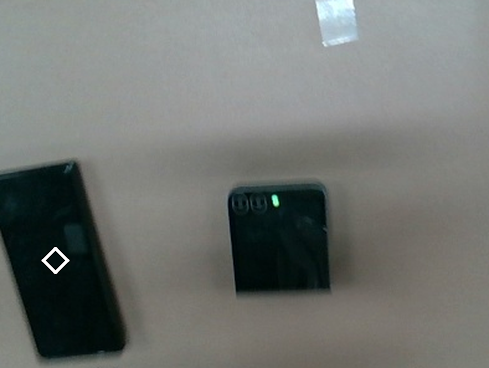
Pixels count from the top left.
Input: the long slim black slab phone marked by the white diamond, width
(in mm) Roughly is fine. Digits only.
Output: 73
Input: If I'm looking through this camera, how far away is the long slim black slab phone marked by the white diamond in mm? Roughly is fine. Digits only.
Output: 368
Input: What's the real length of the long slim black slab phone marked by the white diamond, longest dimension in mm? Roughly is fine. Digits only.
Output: 153
